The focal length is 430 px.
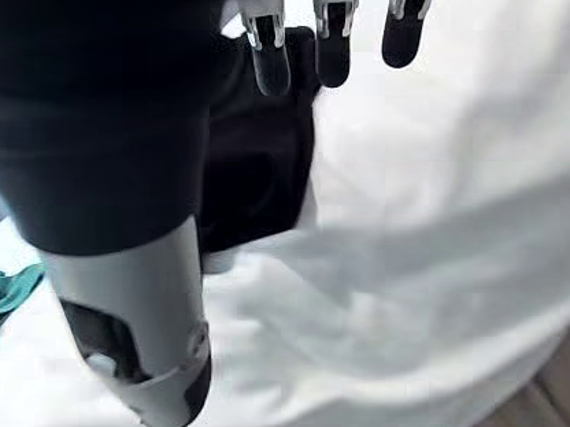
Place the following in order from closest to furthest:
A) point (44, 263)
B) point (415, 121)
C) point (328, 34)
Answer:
point (44, 263)
point (328, 34)
point (415, 121)

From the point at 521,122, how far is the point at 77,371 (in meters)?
0.297

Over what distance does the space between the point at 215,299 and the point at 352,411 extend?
11.2 cm

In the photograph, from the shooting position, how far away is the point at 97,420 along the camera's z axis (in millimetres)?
246

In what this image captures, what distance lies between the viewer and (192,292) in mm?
77

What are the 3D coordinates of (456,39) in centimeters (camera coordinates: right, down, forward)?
(10.1, -10.3, 25.5)

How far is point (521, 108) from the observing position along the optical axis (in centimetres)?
24.8

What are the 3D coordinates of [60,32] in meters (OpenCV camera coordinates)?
(-0.023, -0.019, 0.044)

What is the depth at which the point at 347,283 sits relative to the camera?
9.98 inches

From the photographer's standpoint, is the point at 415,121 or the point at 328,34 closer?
the point at 328,34

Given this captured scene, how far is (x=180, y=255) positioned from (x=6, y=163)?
2.7 centimetres

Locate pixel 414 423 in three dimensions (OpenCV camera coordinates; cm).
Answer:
(8.8, 14.4, 30.2)

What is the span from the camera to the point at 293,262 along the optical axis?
0.252 meters

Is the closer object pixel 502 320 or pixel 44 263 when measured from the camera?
pixel 44 263

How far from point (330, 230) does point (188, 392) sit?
0.170m

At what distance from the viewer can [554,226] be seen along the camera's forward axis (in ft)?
0.848

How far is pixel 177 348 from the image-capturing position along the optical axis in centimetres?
7.9

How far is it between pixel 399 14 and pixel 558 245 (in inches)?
7.54

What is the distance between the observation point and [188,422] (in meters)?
0.095

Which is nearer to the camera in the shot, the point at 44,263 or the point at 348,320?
the point at 44,263

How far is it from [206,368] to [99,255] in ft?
0.135

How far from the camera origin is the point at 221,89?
6.0cm

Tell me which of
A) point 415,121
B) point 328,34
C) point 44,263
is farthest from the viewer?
point 415,121
